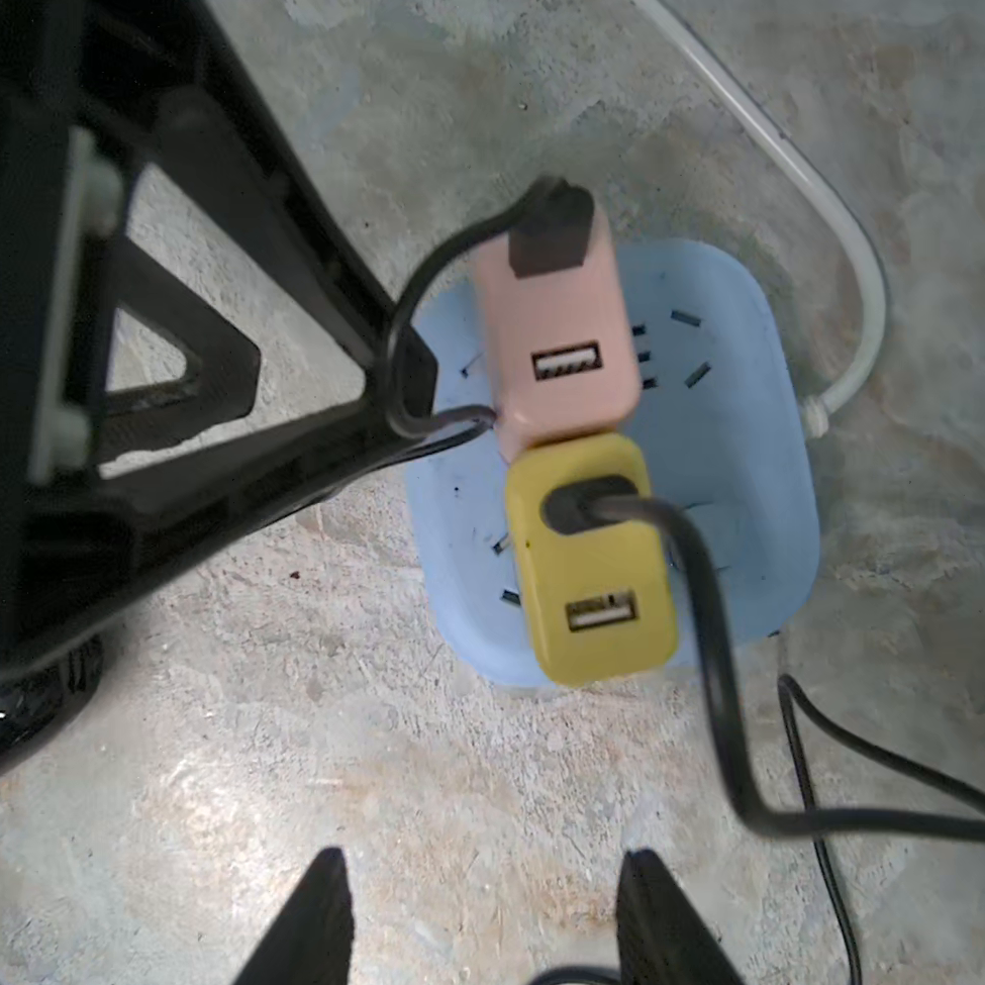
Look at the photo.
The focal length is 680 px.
1. If each object's y is its pixel distance from the top edge of the image, which is farther from zero, the yellow adapter at x=599, y=609 or the pink adapter at x=566, y=378?
the yellow adapter
2. Trimming the picture strip by strip from its bottom, does the yellow adapter at x=599, y=609 survive longer than the pink adapter at x=566, y=378?
no
